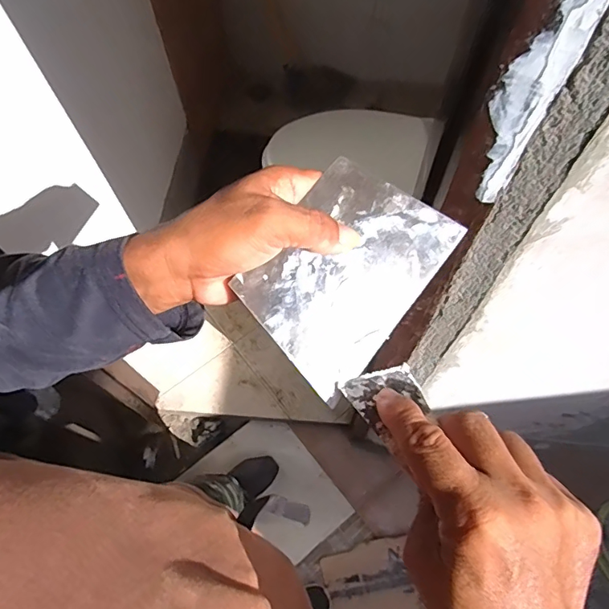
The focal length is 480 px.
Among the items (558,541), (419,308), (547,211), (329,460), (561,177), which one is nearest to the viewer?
(558,541)

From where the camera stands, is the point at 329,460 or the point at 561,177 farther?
the point at 329,460

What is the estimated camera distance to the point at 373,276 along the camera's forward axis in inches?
12.13

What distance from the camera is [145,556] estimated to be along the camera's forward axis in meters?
0.286

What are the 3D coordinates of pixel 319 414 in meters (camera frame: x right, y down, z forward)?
(0.049, 0.364, 1.575)

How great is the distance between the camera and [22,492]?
246 mm

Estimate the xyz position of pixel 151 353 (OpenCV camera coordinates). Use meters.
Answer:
(-0.545, 0.173, 1.705)

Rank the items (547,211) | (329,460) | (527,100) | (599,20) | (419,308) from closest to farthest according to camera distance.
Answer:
1. (599,20)
2. (527,100)
3. (547,211)
4. (419,308)
5. (329,460)

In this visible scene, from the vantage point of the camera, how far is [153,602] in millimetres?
259

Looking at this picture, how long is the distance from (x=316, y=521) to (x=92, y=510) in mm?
1335

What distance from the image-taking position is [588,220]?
37.8cm

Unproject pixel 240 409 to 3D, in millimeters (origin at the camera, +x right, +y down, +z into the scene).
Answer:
(-216, 355, 1620)

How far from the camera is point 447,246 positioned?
0.321m

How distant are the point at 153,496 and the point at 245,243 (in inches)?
8.56

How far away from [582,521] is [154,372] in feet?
5.295

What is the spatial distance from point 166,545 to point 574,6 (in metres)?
0.394

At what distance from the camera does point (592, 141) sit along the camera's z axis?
304 millimetres

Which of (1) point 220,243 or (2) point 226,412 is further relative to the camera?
(2) point 226,412

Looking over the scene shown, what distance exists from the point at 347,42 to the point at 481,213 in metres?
2.022

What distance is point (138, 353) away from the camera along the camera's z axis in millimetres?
1697

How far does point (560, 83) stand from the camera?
278 mm

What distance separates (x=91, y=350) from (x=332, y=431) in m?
1.294

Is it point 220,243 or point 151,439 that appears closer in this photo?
point 220,243
